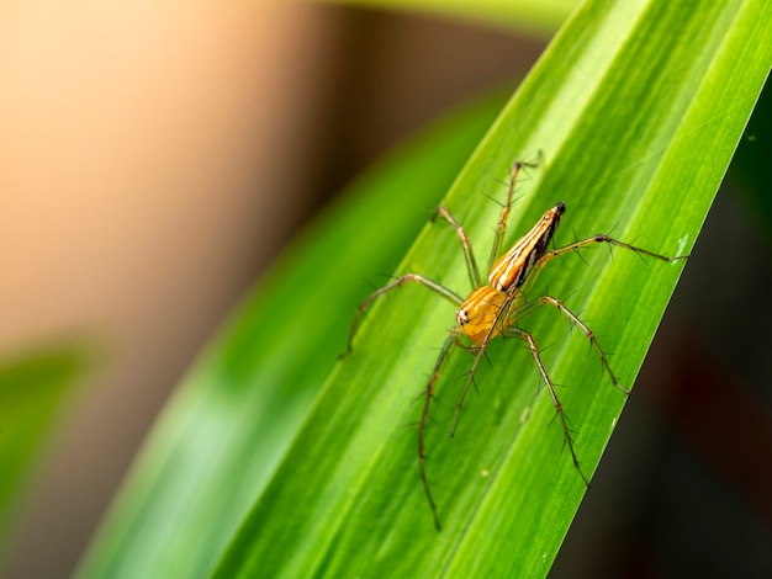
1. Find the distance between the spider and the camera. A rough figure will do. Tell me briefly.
It's roughly 3 inches from the lens.
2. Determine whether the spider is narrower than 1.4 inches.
yes
